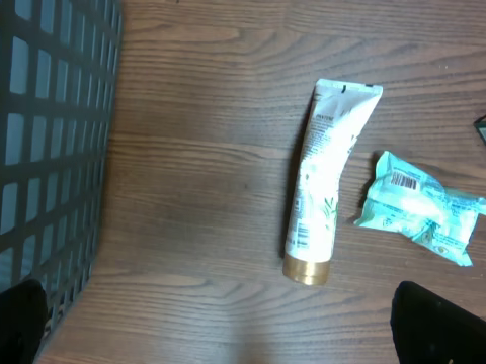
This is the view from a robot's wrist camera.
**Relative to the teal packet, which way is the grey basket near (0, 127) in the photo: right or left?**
left

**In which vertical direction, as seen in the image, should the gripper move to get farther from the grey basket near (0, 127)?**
down

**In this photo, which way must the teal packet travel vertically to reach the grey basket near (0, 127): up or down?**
up

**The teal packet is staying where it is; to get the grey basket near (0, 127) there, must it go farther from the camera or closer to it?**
farther

